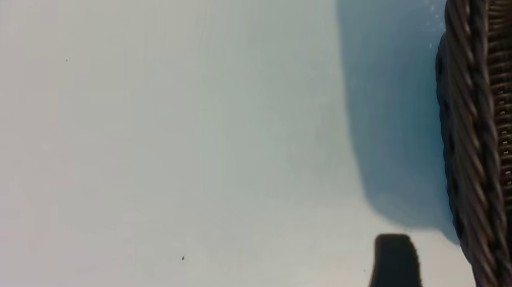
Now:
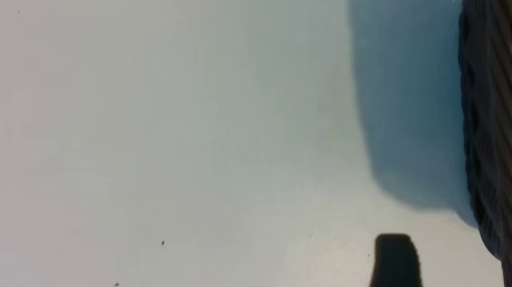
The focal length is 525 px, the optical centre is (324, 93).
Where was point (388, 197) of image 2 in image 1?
[379, 217]
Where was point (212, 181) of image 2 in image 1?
[224, 202]
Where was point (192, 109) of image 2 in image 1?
[208, 139]
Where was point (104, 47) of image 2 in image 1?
[135, 87]
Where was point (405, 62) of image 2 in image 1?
[390, 97]
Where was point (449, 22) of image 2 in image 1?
[427, 63]
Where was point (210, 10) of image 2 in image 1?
[224, 55]
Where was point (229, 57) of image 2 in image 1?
[239, 94]
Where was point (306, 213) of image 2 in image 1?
[306, 231]
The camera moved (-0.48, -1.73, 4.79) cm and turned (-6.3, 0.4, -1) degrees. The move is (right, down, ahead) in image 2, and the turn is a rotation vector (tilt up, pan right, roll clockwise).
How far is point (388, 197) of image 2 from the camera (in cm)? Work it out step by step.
Same point in image 1: (379, 217)
Lens distortion: small
Corrected for the turn = (379, 217) rotated by (6.3, -0.4, 1) degrees = (373, 158)
Disparity in y = 158 - 197 = -39 px
Pixels from centre = 158 - 93 = 65 px
Depth = (focal length × move down - pixels from centre × move ahead) / disparity = (525 × (-1.73) - 65 × 4.79) / (-39) = (-908.25 - 311.35) / (-39) = -1219.6 / (-39) = 31.3 cm
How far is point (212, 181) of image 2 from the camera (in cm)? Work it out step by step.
Same point in image 1: (224, 202)
Lens distortion: small
Corrected for the turn = (224, 202) rotated by (6.3, -0.4, 1) degrees = (220, 141)
Disparity in y = 141 - 181 = -40 px
Pixels from centre = 141 - 93 = 48 px
Depth = (focal length × move down - pixels from centre × move ahead) / disparity = (525 × (-1.73) - 48 × 4.79) / (-40) = (-908.25 - 229.92) / (-40) = -1138.17 / (-40) = 28.5 cm
